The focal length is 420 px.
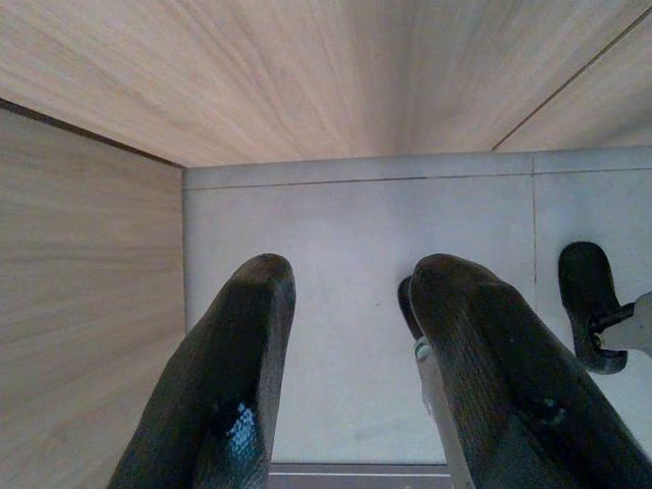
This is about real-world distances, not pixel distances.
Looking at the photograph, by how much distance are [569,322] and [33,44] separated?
2.446 ft

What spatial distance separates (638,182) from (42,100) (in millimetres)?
790

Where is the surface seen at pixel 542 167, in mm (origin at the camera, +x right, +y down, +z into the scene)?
(339, -120, 655)

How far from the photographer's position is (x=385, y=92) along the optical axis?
14.75 inches

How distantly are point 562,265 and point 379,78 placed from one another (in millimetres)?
483

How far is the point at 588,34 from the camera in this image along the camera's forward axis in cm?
27.3

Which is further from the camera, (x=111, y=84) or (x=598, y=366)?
(x=598, y=366)

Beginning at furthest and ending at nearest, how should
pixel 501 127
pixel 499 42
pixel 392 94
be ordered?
pixel 501 127 > pixel 392 94 > pixel 499 42

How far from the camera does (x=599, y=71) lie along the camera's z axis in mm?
333

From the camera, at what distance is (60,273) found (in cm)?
43.8

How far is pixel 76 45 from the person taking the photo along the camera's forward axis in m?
0.269

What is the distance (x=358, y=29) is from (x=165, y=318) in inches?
21.24

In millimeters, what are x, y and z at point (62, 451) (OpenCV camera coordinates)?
(-287, 225, 439)

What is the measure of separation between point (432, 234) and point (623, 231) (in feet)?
0.979

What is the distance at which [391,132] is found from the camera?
516 millimetres

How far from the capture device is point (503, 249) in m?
0.668

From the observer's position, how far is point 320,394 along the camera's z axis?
27.95 inches

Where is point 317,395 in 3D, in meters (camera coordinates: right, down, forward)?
(-0.021, 0.265, 0.711)

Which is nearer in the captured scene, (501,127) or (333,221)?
(501,127)

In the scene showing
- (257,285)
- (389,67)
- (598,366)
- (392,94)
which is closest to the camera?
(257,285)

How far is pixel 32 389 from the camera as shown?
0.402 metres

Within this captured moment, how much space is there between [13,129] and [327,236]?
1.444 ft

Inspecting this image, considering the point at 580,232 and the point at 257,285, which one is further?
the point at 580,232
